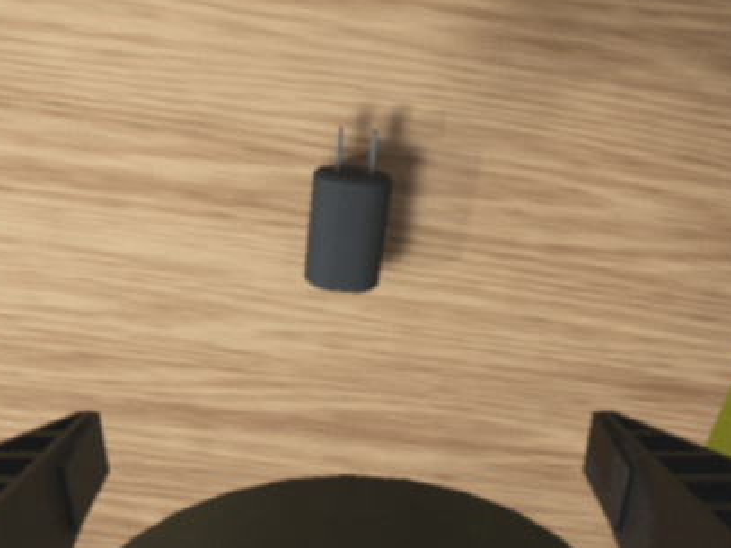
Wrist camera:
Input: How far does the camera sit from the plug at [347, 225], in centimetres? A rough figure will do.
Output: Depth: 24 centimetres.
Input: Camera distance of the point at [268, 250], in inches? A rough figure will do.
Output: About 10 inches from the camera.
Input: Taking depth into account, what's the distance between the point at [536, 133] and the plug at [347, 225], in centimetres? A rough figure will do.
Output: They're about 8 centimetres apart.
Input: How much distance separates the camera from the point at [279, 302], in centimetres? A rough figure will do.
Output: Its depth is about 27 centimetres.
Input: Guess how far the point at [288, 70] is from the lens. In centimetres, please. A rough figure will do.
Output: I'd say 24 centimetres.
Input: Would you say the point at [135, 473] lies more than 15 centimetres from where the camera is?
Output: Yes.
